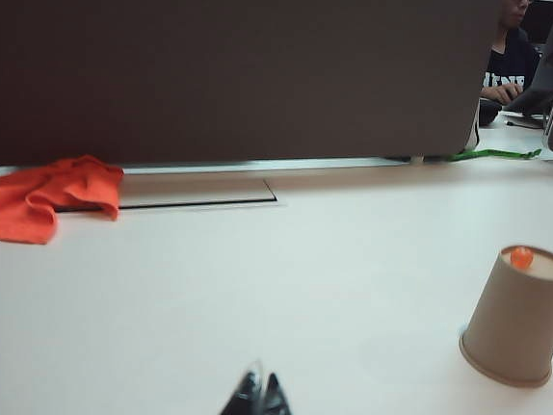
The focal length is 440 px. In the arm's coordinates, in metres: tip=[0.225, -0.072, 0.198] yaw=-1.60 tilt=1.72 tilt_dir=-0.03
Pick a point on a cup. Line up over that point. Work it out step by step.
Cup: pixel (515, 317)
Going straight down, the gripper lands: below the image
Offset right in the image ~ 0.169 m
Offset up in the image ~ 0.203 m
Image right, in the arm's axes = (cos(yaw), sin(yaw)) = (cos(-1.60), sin(-1.60)) = (-0.029, -1.000)
Image up, in the arm's axes = (-sin(yaw), cos(yaw)) = (1.000, -0.029)
Move = offset right * image right + offset up * image up = 0.169 * (-0.029, -1.000) + 0.203 * (1.000, -0.029) = (0.198, -0.175) m
New position = tip + move = (0.225, -0.072) + (0.198, -0.175) = (0.423, -0.247) m
Distance to move = sqrt(0.198**2 + (-0.175)**2) = 0.264 m
Lined up before moving (within 0.02 m)? 0.264 >= 0.02, so no
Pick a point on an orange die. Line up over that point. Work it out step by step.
Orange die: pixel (523, 257)
Going straight down, the gripper lands: below the image
Offset right in the image ~ 0.177 m
Offset up in the image ~ 0.225 m
Image right, in the arm's axes = (cos(yaw), sin(yaw)) = (cos(-1.60), sin(-1.60)) = (-0.029, -1.000)
Image up, in the arm's axes = (-sin(yaw), cos(yaw)) = (1.000, -0.029)
Move = offset right * image right + offset up * image up = 0.177 * (-0.029, -1.000) + 0.225 * (1.000, -0.029) = (0.220, -0.184) m
New position = tip + move = (0.225, -0.072) + (0.220, -0.184) = (0.445, -0.256) m
Distance to move = sqrt(0.220**2 + (-0.184)**2) = 0.287 m
Lined up before moving (within 0.02 m)? 0.287 >= 0.02, so no
